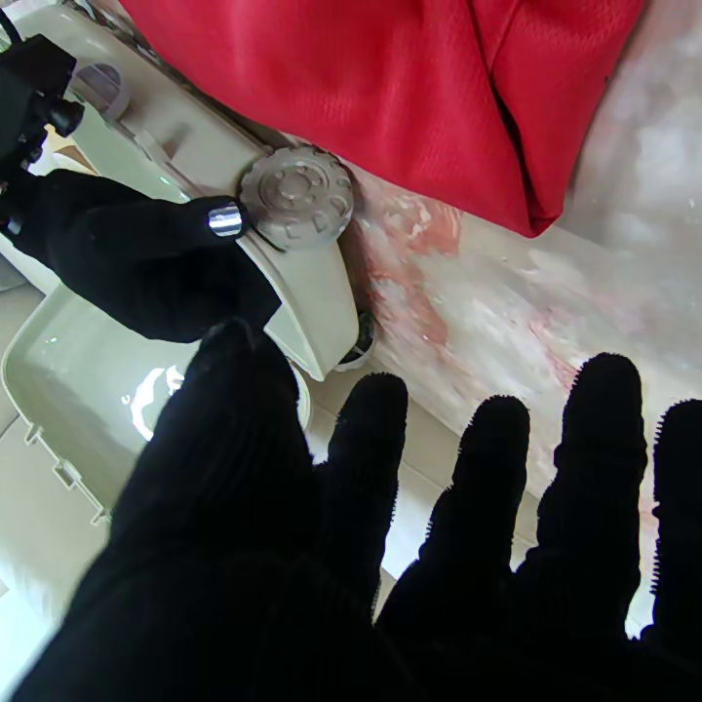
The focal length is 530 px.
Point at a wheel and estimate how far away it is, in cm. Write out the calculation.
Position in the image: (298, 196)
Opposite edges: (277, 150), (319, 244)
Span in the image = sqrt((319 - 277)**2 + (244 - 150)**2) = 103 px
Real span ~ 5.4 cm
Depth = focal length * real span / span in the image = 530 * 5.4 / 103 = 27.8 cm
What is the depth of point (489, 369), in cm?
32.1
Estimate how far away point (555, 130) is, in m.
0.146
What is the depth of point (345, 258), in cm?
35.7
